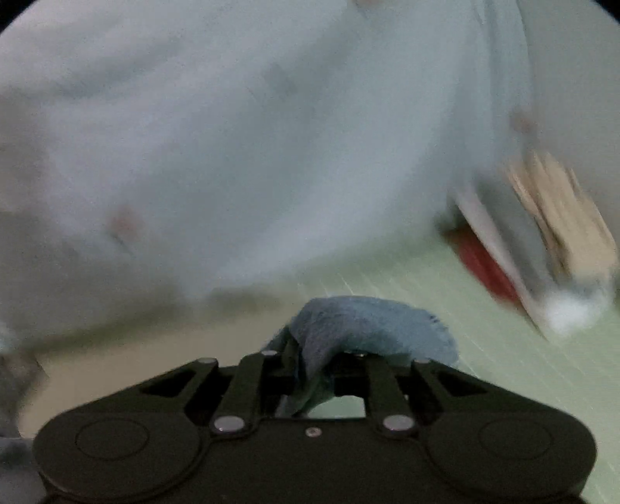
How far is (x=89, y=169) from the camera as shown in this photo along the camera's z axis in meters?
0.280

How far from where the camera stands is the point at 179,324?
0.463 m

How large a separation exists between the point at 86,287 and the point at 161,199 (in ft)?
0.693

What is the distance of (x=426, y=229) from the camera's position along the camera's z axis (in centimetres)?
50.2

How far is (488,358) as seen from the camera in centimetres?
31.6

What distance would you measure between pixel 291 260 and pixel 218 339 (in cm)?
16.9

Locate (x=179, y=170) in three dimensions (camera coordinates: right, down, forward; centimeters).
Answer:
(-17.7, -12.8, 33.2)

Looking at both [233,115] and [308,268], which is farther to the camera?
[308,268]

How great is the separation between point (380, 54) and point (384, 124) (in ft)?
0.355

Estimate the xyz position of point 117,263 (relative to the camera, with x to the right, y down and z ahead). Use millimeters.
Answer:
(-299, -8, 361)

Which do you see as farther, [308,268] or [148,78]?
[308,268]

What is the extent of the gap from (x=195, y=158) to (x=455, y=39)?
449 millimetres

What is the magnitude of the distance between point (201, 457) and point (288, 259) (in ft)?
1.347

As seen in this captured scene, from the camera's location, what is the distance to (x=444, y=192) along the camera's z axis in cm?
47.0

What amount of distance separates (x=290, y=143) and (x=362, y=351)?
0.327m

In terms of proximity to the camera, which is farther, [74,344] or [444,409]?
[74,344]

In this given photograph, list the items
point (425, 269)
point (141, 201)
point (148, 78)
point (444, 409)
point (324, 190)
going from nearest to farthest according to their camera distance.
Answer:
1. point (444, 409)
2. point (148, 78)
3. point (141, 201)
4. point (324, 190)
5. point (425, 269)

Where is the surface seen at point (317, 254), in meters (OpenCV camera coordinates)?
(0.004, -0.022, 0.455)

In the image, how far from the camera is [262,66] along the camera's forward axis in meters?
0.294

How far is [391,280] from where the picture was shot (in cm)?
49.0

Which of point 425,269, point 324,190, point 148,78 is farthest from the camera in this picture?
point 425,269

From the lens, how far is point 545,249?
338mm

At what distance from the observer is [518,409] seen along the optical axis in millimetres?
50
